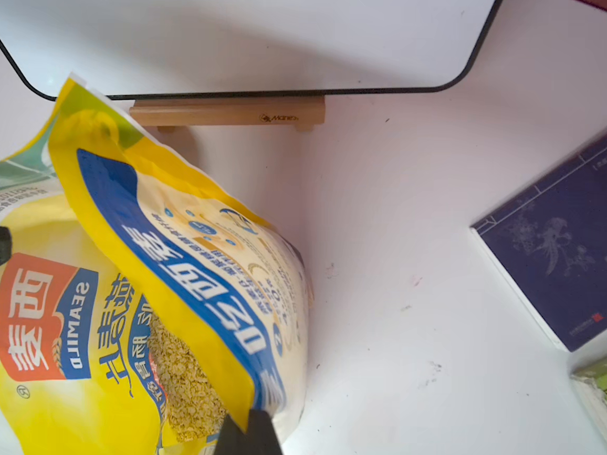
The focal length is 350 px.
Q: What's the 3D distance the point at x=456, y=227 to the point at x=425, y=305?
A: About 80 millimetres.
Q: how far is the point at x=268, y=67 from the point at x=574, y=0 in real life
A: About 330 millimetres.
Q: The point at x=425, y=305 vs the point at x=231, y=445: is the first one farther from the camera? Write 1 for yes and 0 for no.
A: 1
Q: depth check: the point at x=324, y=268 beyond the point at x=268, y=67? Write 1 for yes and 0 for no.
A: 1
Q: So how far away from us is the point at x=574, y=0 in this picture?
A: About 416 millimetres.
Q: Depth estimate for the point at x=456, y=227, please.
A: About 387 millimetres.
